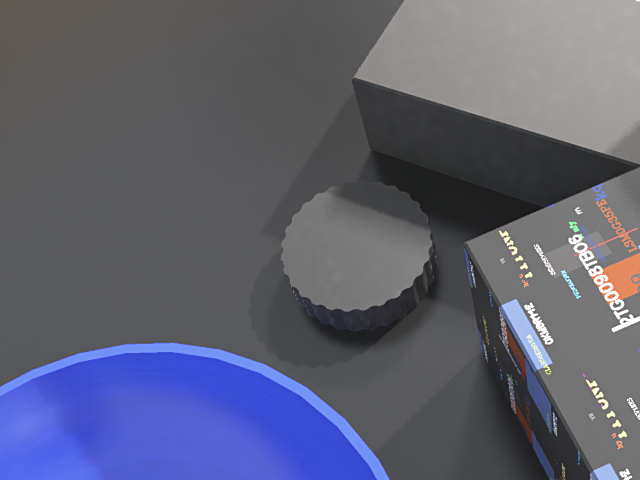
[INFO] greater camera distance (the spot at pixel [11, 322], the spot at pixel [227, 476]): The spot at pixel [11, 322]
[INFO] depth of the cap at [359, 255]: 0.360 m
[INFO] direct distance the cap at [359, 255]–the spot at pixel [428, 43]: 0.080 m
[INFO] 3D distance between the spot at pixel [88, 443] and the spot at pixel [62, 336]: 0.061 m
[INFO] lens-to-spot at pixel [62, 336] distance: 0.385 m
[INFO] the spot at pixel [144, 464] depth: 0.337 m
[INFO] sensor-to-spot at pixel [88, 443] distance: 0.337 m
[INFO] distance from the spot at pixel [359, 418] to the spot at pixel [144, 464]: 0.072 m
